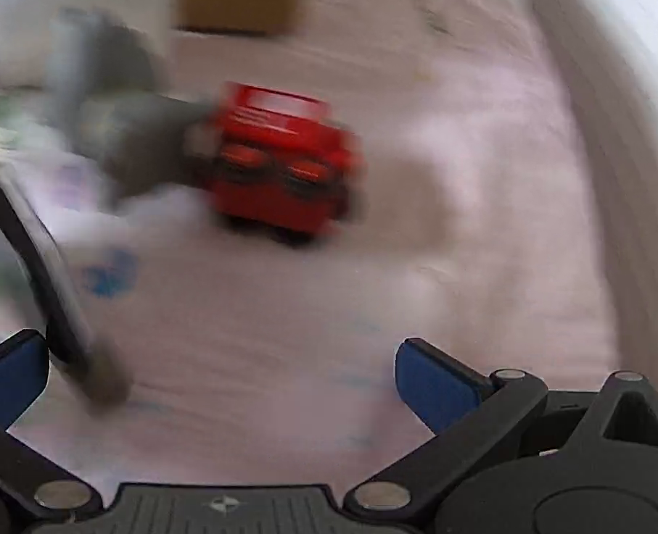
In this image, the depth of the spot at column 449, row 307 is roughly 0.176 meters.
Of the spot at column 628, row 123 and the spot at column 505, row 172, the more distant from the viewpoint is the spot at column 628, row 123.
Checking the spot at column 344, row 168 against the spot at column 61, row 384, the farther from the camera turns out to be the spot at column 344, row 168.
